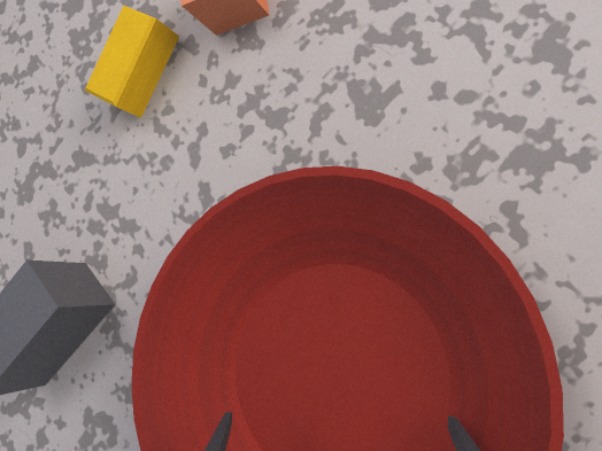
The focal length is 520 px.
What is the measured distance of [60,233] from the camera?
0.792 ft

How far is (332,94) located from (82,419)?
0.566 ft

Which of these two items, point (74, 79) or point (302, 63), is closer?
point (302, 63)

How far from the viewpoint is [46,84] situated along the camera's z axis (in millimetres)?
255

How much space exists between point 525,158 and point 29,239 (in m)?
0.219

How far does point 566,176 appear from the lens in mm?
165

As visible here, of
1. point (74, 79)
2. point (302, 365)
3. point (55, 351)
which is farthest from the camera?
point (74, 79)

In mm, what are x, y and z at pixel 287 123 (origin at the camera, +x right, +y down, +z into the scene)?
(-5, -40, 204)

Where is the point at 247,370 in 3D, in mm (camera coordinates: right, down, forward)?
(-20, 54, 194)

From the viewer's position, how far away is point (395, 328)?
0.577ft

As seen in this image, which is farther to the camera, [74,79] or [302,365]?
[74,79]

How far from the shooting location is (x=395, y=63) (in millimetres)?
190

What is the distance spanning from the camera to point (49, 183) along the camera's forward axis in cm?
24.7

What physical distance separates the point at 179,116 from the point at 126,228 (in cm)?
5.4

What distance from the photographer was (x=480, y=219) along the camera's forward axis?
173 millimetres

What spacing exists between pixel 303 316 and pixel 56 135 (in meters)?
0.152

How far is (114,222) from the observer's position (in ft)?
0.756
